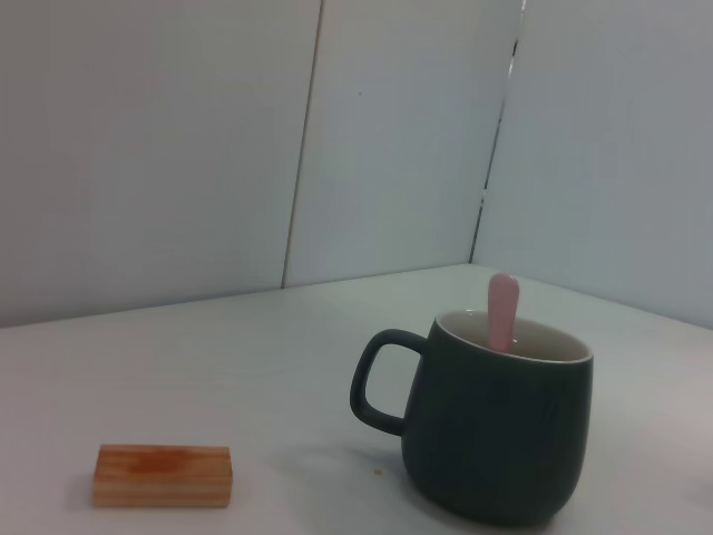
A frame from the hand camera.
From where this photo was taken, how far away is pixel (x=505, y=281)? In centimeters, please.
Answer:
~35.7cm.
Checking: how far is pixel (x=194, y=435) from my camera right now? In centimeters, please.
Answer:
~38.2cm.
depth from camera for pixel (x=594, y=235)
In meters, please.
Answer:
~0.945m.
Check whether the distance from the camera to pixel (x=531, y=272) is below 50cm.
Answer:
No.
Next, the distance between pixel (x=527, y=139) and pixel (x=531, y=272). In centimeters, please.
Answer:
~19.3cm.
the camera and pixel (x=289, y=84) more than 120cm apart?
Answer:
No.
